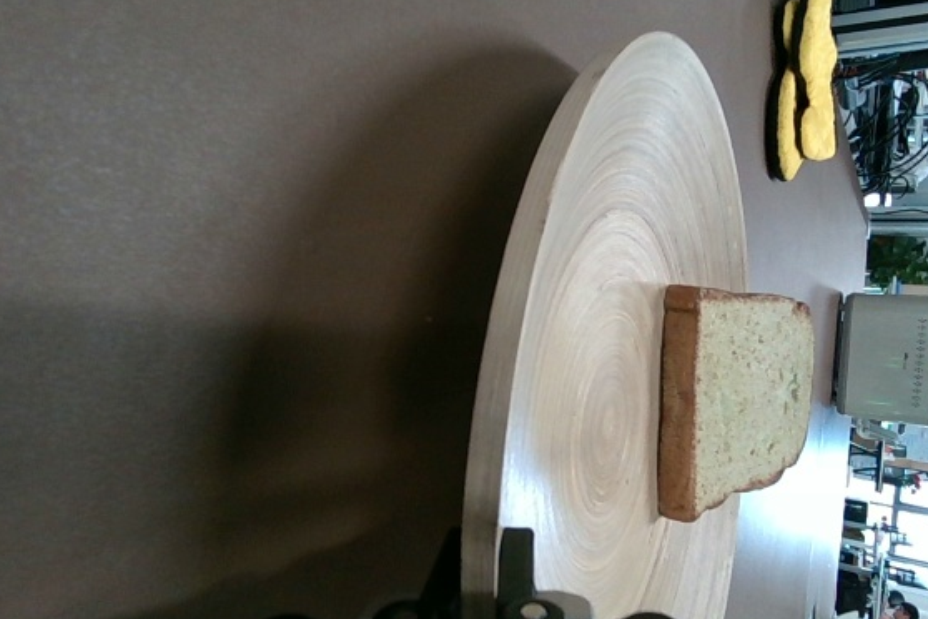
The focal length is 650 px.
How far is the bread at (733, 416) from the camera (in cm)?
34.0
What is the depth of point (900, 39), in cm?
74.1
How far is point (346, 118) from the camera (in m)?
0.153
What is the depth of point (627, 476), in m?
0.282
